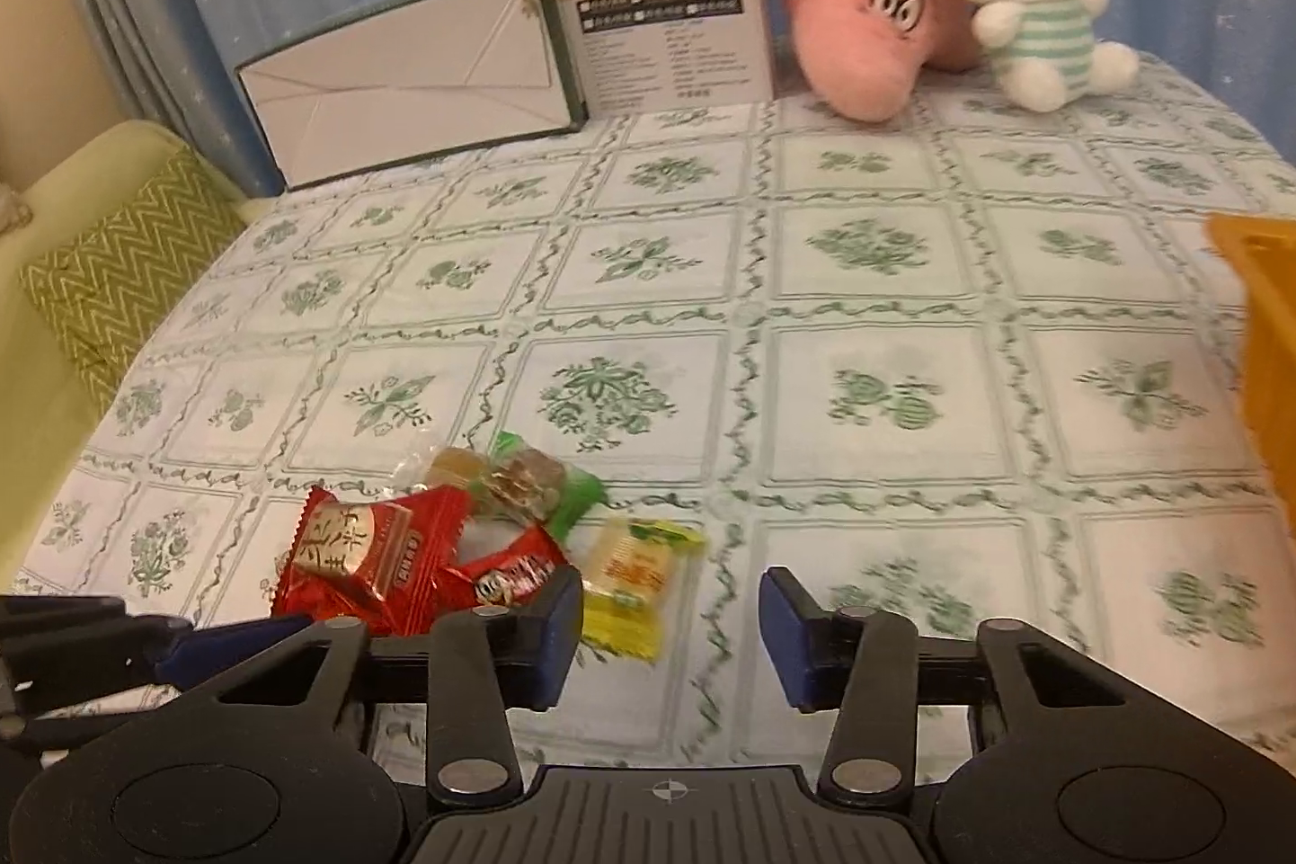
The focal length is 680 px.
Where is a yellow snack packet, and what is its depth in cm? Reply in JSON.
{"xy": [637, 556], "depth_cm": 19.0}
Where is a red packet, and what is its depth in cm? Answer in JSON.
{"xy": [368, 560], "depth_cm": 18.0}
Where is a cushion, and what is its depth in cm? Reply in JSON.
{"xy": [103, 288], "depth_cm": 79.8}
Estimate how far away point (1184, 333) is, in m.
0.21
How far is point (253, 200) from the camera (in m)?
1.03
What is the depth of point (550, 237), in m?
0.34
